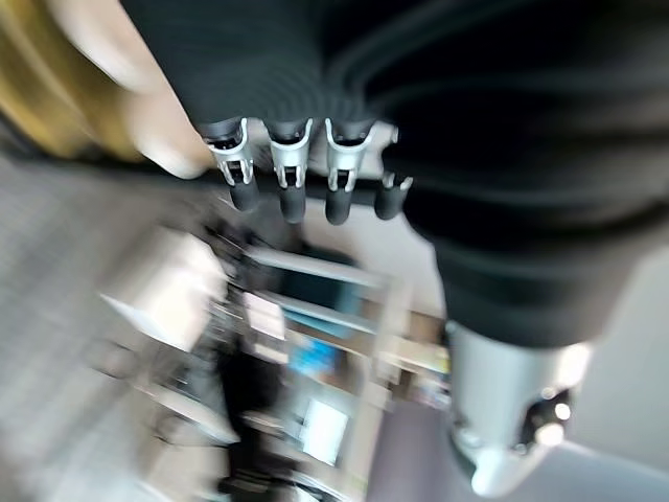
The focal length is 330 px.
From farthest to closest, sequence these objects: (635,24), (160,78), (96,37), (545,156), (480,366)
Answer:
(160,78) → (96,37) → (480,366) → (545,156) → (635,24)

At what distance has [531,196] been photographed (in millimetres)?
97

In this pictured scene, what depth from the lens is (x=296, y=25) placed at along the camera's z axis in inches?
2.39

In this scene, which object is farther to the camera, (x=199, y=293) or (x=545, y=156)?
(x=199, y=293)

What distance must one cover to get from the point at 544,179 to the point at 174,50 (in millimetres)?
97

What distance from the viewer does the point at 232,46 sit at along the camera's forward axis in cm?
6.6

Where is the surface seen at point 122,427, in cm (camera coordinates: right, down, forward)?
(-63.1, 45.0, 94.2)

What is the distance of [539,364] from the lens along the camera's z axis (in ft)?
0.538

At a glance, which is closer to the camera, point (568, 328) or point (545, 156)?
point (545, 156)

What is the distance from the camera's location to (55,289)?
72.4cm

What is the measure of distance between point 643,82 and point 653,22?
0.043 ft

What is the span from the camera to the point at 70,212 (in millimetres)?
724

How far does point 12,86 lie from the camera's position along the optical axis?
0.502 metres

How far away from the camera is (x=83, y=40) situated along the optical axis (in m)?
0.274

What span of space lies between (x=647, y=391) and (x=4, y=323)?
209.4cm

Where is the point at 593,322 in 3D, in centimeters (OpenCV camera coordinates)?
(10.6, 2.1, 13.7)

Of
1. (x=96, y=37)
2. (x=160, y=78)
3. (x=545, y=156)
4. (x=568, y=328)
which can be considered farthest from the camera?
(x=160, y=78)

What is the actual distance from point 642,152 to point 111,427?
3.889 ft

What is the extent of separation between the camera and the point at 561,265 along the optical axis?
0.362 ft

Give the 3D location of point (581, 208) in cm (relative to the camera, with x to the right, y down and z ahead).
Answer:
(7.5, -2.0, 10.2)

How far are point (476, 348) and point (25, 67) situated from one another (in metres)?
0.752

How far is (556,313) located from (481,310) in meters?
0.029

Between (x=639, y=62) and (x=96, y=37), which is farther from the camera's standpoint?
(x=96, y=37)
